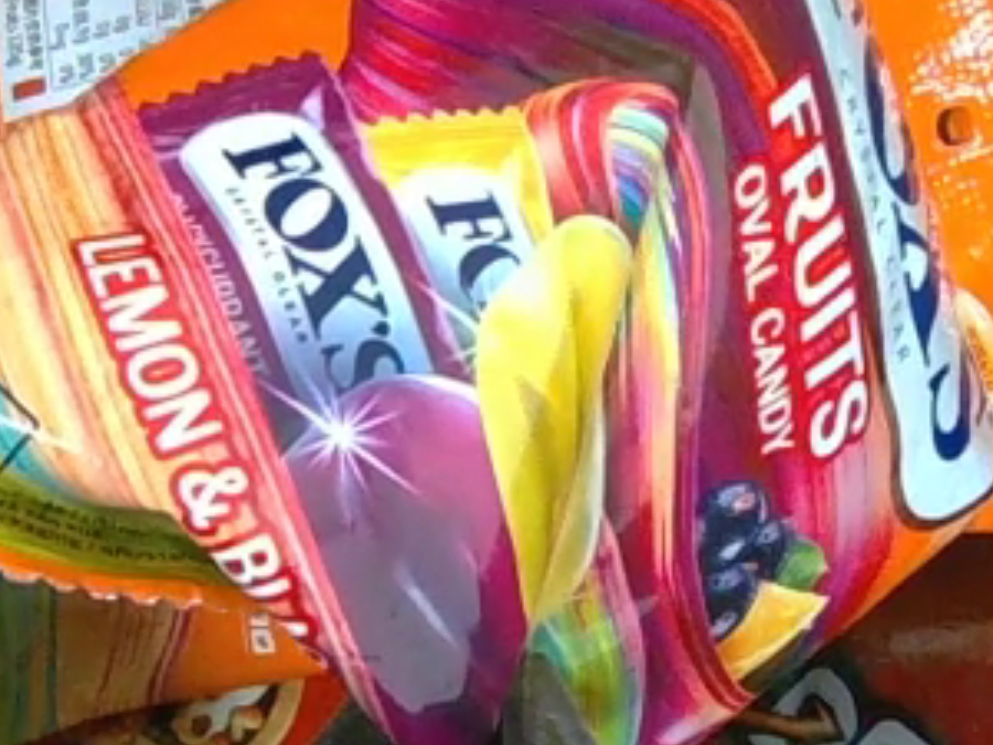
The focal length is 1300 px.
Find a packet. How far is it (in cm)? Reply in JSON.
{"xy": [160, 316], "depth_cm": 11.8}
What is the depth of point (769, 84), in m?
0.14
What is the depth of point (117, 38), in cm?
17.1
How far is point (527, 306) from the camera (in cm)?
12.4
